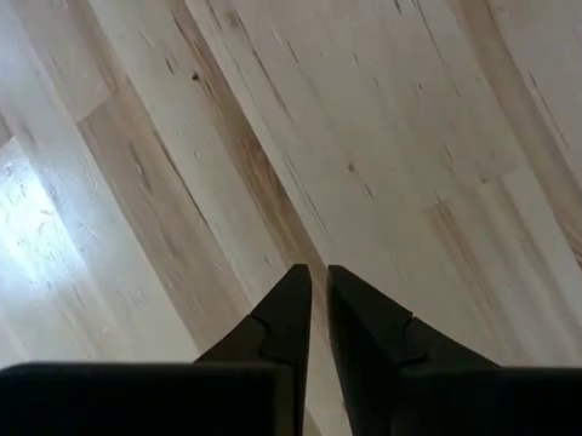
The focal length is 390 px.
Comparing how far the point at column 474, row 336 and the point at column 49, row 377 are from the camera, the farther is the point at column 474, row 336.
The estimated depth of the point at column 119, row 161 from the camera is 20.3 centimeters.
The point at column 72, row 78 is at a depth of 20.2 centimeters.
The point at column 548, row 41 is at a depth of 13.4 centimeters.
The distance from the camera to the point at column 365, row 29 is 15.2 centimeters.
